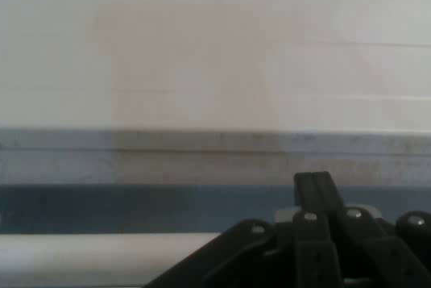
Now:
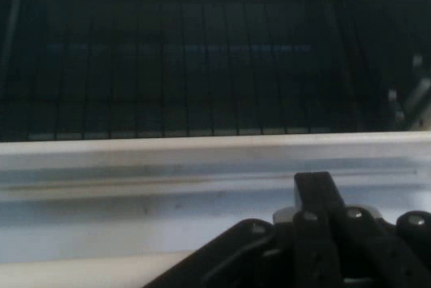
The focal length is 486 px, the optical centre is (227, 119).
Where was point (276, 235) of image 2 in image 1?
on the gripper
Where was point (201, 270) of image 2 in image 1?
on the gripper
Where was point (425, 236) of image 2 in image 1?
on the gripper
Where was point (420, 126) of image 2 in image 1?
out of view
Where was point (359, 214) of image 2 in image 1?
on the gripper
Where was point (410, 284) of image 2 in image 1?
on the gripper
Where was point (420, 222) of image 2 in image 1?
on the gripper
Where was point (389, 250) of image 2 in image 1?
on the gripper
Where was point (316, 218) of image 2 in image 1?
on the gripper
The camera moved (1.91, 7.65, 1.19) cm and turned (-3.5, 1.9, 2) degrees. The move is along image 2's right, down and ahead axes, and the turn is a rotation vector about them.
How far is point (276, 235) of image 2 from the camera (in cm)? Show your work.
Same point in image 1: it moves with the camera, so can't triangulate
Depth ≈ 13.3 cm
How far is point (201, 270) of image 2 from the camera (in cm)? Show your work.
Same point in image 1: it moves with the camera, so can't triangulate
Depth ≈ 11.4 cm
